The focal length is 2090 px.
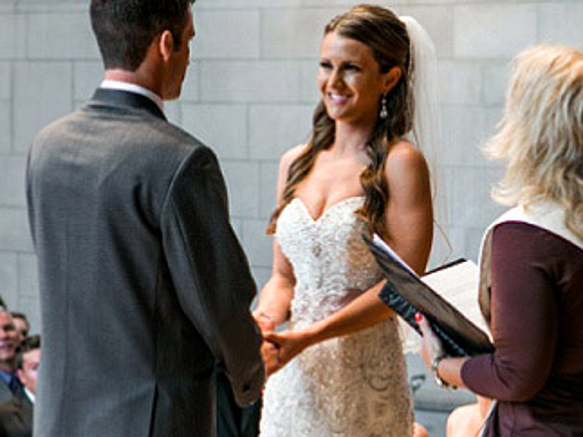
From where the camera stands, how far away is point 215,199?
3.16 meters

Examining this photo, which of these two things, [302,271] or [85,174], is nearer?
[85,174]

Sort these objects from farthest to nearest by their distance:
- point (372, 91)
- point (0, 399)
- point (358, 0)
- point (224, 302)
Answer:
point (358, 0) > point (0, 399) > point (372, 91) > point (224, 302)

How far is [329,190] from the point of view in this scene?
155 inches

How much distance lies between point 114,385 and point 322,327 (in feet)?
2.29

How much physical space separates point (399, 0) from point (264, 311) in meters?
6.26

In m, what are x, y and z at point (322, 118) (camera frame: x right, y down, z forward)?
(0.06, -0.19, 4.03)

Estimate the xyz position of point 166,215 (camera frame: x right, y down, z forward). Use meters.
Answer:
(-0.18, 0.00, 3.13)

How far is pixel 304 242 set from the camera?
12.8 ft

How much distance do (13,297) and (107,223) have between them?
8.90 metres

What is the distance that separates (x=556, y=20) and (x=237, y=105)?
2078mm

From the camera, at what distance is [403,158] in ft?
12.7

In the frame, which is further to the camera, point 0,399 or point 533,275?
point 0,399

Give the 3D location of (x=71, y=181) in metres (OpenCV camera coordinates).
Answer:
(-0.33, -0.06, 3.19)

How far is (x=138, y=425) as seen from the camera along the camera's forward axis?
10.4ft

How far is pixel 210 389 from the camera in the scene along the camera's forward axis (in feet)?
10.8

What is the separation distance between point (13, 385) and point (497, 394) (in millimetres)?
5662

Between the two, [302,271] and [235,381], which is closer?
[235,381]

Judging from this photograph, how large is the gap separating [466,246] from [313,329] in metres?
6.25

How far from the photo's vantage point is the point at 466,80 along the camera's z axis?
994cm

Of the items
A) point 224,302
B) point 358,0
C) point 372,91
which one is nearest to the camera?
point 224,302

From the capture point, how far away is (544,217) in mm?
3257

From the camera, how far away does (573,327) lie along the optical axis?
10.7 feet
